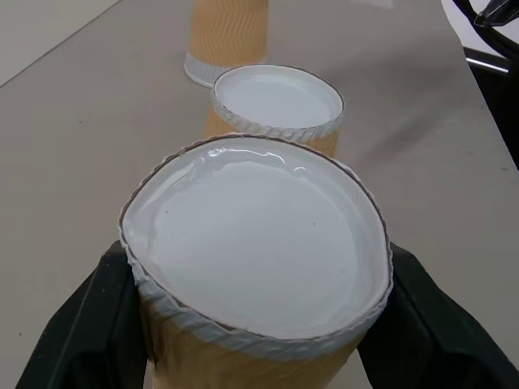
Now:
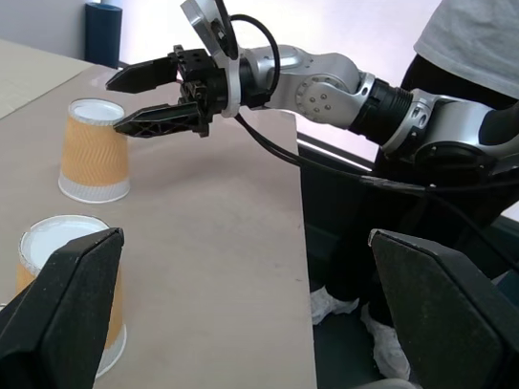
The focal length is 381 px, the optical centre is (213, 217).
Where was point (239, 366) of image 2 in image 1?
[462, 266]
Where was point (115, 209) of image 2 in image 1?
hidden
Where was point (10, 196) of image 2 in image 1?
[140, 82]
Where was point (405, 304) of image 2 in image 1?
on the gripper
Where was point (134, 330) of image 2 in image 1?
hidden
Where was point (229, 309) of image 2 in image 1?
[428, 200]
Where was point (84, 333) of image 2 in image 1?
on the gripper
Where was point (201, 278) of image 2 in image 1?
[382, 165]
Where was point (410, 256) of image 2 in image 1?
on the gripper
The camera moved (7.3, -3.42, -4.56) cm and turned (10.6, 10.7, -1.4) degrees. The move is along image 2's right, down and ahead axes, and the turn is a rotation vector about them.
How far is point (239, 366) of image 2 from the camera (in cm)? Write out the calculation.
Same point in image 1: (462, 266)
Lens distortion: small
Corrected for the turn = (462, 266) rotated by (-10.6, -10.7, 1.4) degrees = (376, 337)
Disparity in x = 376 - 239 = 137 px
Pixels from centre = 376 - 213 = 163 px
Depth = (focal length * move right - pixels from centre * move ahead) / disparity = (381 * 7.3 - 163 * (-4.56)) / 137 = (2781.3 - (-743.28)) / 137 = 3524.58 / 137 = 25.7 cm
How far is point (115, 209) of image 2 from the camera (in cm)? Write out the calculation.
Same point in image 1: hidden, so can't triangulate
Estimated depth ≈ 36.1 cm
